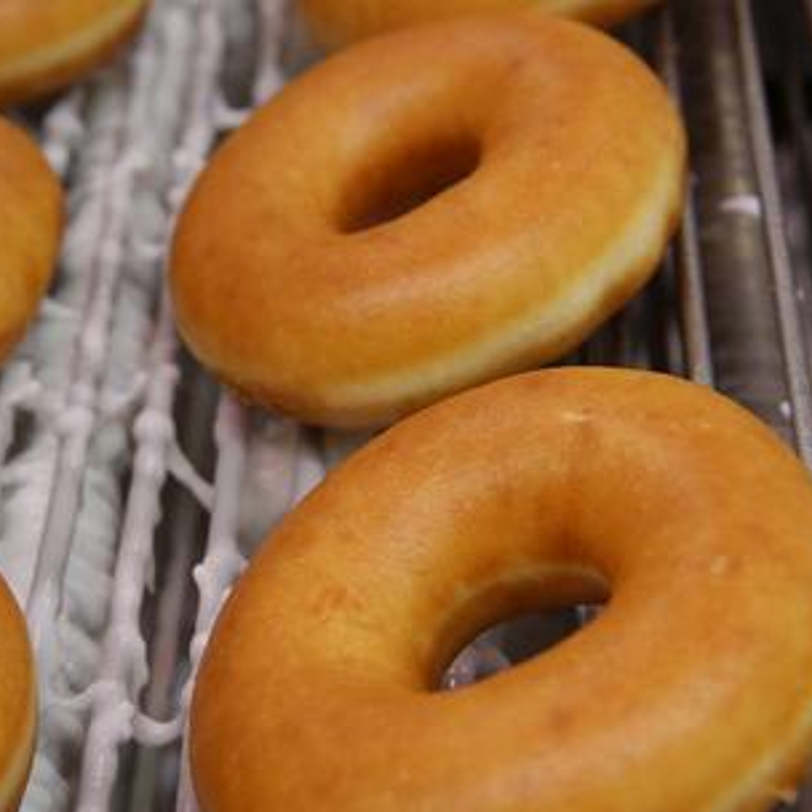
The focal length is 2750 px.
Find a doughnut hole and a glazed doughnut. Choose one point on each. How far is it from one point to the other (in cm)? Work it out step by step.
Doughnut hole: at (516, 623), depth ≈ 39.7 cm
Glazed doughnut: at (554, 722), depth ≈ 33.2 cm
Difference in the image plane ≈ 1.0 cm
Depth difference = 39.7 - 33.2 = 6.5 cm
Distance = √(difference in the image plane² + depth difference²) = √(1.0² + 6.5²) = 6.6 cm
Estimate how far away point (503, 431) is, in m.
0.374
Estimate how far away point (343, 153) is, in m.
0.441
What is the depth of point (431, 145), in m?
0.442
